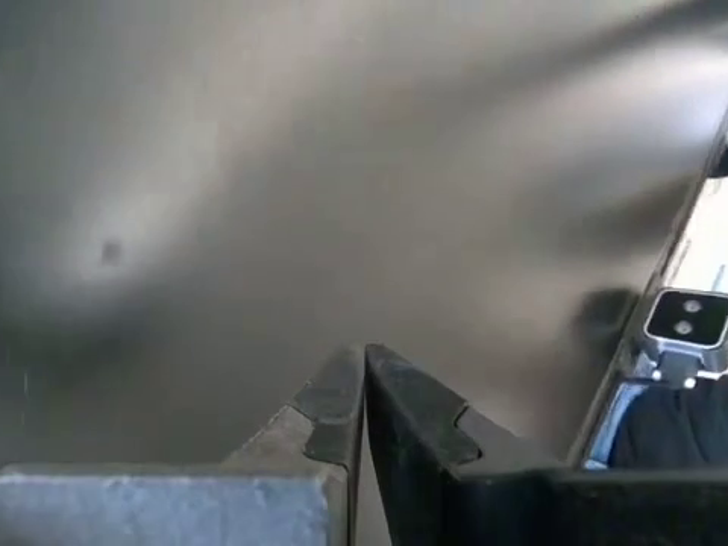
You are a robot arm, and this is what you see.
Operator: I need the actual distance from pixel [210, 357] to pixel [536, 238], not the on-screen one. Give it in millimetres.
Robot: 195 millimetres
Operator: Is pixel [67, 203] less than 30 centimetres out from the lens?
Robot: yes
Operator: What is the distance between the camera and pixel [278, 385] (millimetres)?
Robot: 181 millimetres
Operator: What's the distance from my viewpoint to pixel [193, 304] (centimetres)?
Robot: 15.9 centimetres
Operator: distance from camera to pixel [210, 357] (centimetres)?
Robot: 16.3 centimetres
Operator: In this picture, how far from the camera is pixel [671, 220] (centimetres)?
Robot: 40.2 centimetres
